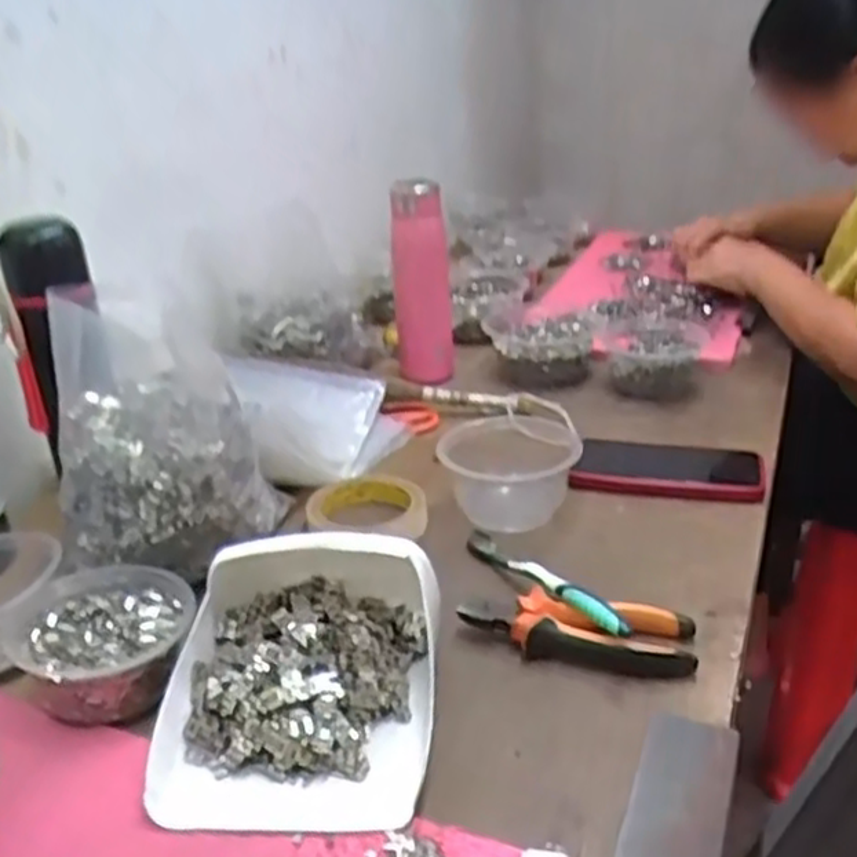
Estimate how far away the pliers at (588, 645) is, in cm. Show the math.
Opposite edges: (458, 616), (694, 654)
Real size across the line of sight: about 15.7 cm
Size in the image = sqrt((694 - 458)^2 + (654 - 616)^2) = 239 px
Focal length: about 900 px
Distance from the camera = focal length * real size / size in the image = 900 * 15.7 / 239 = 59.1 cm
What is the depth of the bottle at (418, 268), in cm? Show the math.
Opposite edges: (414, 178), (428, 384)
Real size across the line of sight: about 23.1 cm
Size in the image = sqrt((428 - 414)^2 + (384 - 178)^2) = 206 px
Distance from the camera = focal length * real size / size in the image = 900 * 23.1 / 206 = 100.9 cm
